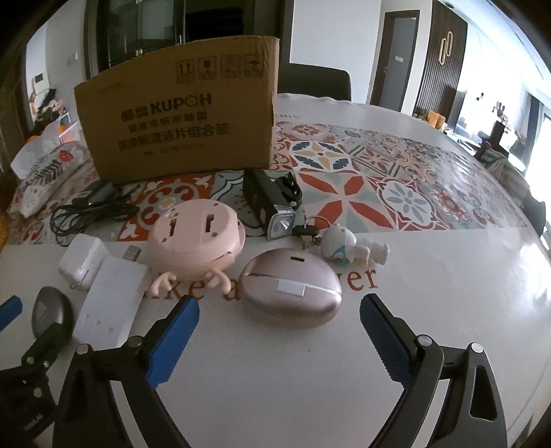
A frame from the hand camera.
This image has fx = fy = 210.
> Now determine: the spot at (451,290) or the pink case seen at (291,288), which is farther from the camera?
[A] the spot at (451,290) [B] the pink case seen at (291,288)
A
> Distance, the pink case seen at (291,288) to the spot at (330,171)?
[A] 37.5cm [B] 18.2cm
B
> Where along the depth axis is the spot at (190,330), counting from the camera?
[A] 16.5cm [B] 9.4cm
B
> The spot at (242,237) vs the spot at (330,171): is the first one farther from the camera?
[A] No [B] Yes
A
> Compute the depth of the spot at (340,352) in camera coordinates.
[A] 2.4cm [B] 25.2cm [C] 5.3cm [D] 11.5cm
D
> Distance of the spot at (190,330) relative to the spot at (451,290)?
[A] 21.0cm [B] 11.5cm
A
